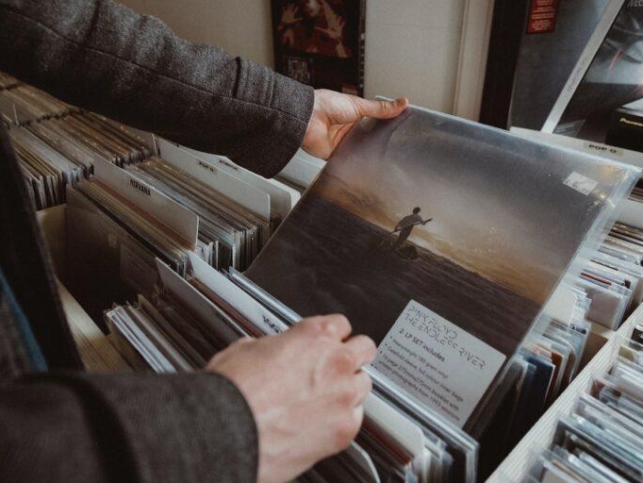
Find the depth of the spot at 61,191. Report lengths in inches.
Around 41.3 inches.
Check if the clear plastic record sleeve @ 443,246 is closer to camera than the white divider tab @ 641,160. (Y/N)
Y.
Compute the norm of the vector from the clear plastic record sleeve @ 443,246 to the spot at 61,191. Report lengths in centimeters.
Somewhere around 67.9 centimeters.
